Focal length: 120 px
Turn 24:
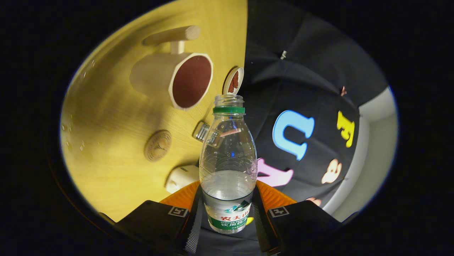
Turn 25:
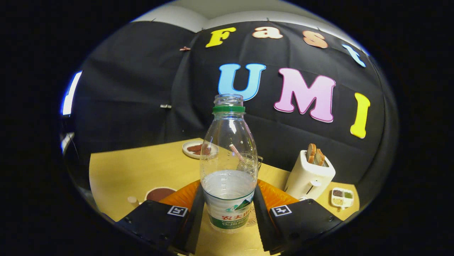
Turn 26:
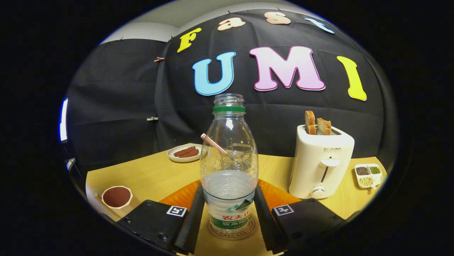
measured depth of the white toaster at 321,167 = 145mm
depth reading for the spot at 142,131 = 836mm
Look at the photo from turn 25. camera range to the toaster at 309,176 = 237mm
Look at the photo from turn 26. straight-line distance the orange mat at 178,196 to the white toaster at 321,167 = 214mm
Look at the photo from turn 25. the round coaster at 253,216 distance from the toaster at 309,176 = 189mm
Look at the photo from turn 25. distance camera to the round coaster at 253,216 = 202mm
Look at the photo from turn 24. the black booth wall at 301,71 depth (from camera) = 755mm
